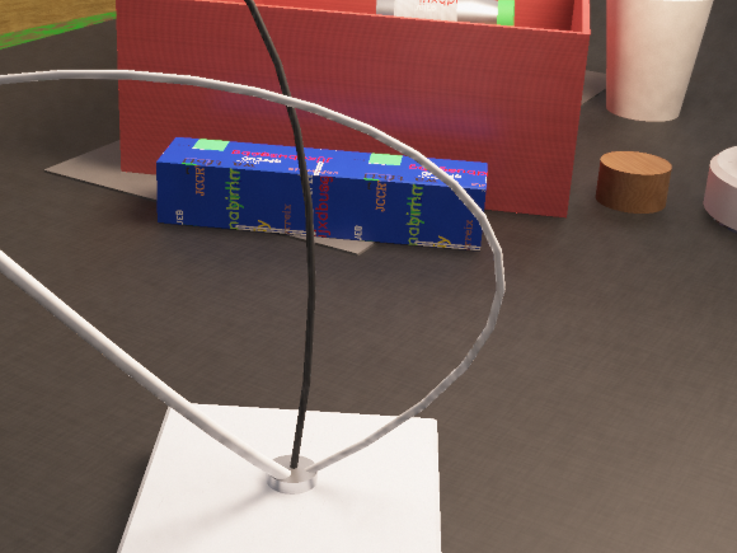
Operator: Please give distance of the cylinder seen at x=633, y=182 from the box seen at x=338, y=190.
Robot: 0.207 m.
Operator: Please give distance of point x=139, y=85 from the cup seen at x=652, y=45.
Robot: 0.416 m.
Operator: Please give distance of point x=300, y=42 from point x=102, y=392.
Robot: 0.303 m.
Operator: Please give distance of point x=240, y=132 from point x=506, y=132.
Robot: 0.174 m.
